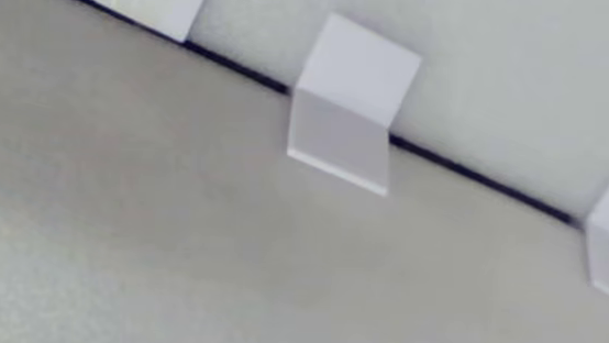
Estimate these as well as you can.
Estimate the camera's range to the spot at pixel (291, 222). 0.480 m
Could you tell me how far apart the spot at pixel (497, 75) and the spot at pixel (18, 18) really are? 0.312 m
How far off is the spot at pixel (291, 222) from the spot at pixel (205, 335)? 0.087 m
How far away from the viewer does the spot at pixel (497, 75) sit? 0.583 m
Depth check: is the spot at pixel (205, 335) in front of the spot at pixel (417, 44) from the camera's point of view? Yes
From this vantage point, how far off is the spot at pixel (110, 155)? 0.442 m
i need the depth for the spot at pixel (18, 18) 0.459 m
